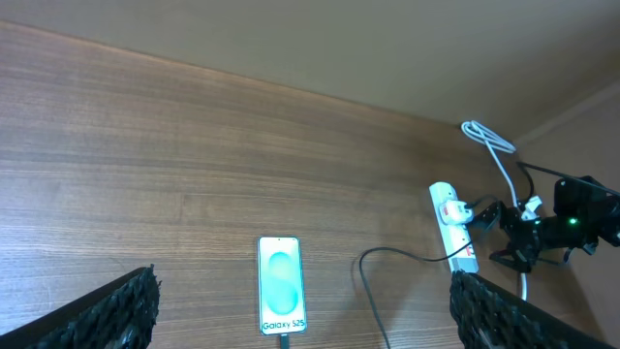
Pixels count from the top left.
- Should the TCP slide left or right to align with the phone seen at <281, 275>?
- left
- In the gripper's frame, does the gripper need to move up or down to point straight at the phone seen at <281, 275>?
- down
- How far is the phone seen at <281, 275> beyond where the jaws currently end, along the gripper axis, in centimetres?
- about 30.3 cm
